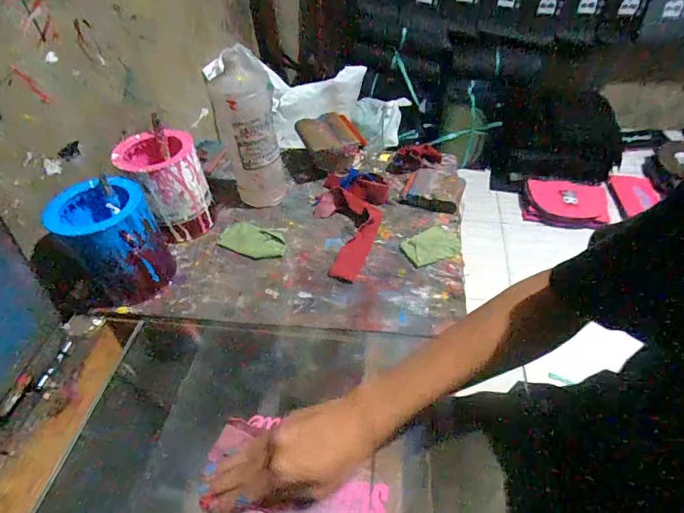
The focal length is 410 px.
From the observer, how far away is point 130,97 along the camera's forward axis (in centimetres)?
72.5

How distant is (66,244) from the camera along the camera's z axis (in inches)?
19.77

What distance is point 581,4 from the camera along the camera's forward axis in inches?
63.79

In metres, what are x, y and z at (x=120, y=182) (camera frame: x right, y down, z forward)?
(-0.288, -0.097, 0.552)

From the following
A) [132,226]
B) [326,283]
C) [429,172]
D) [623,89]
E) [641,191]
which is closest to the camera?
[132,226]

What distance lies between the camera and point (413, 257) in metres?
0.610

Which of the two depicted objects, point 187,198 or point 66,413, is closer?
point 66,413

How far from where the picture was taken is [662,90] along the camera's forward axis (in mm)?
1894

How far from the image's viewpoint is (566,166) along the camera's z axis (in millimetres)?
2071

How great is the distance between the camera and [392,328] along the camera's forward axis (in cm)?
53.2

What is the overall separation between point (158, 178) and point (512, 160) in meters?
1.678

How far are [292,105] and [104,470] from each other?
82.0cm

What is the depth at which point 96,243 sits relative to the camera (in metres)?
0.509

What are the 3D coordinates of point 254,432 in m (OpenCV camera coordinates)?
(-0.092, 0.186, 0.437)

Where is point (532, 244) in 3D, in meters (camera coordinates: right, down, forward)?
(0.741, -0.047, 1.553)

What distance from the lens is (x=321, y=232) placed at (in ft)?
2.167

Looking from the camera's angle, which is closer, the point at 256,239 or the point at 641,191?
the point at 256,239

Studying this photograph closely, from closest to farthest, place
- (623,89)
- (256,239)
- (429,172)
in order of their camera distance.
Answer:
(256,239) < (429,172) < (623,89)

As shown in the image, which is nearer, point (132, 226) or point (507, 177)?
point (132, 226)

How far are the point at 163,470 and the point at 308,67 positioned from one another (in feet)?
6.097

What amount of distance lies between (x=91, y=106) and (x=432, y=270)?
0.573m

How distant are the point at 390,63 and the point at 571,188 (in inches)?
35.27

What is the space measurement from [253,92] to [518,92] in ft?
5.283
